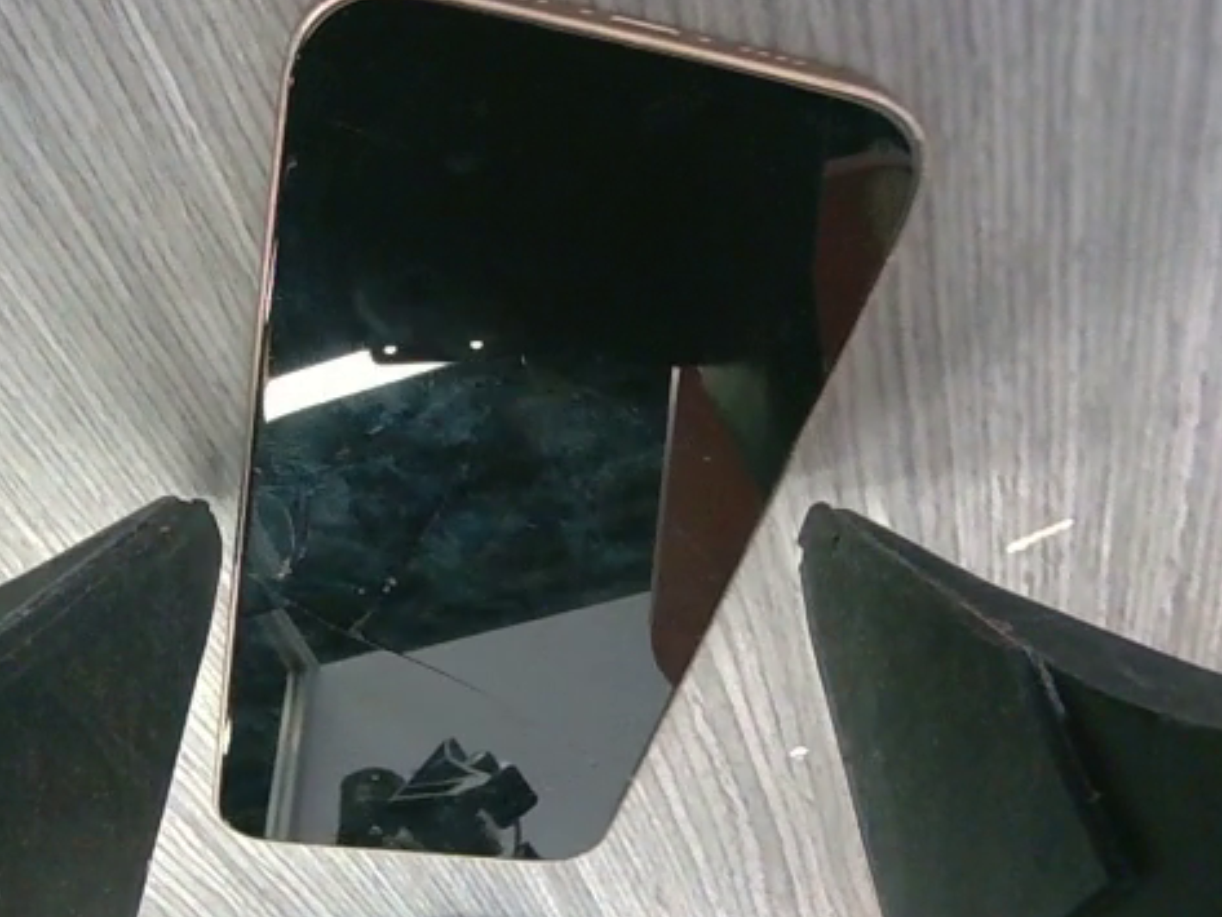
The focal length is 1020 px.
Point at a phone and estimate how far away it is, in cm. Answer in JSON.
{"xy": [574, 249], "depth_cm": 12.7}
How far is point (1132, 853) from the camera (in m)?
0.071
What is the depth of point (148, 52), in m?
0.116
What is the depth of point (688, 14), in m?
0.116
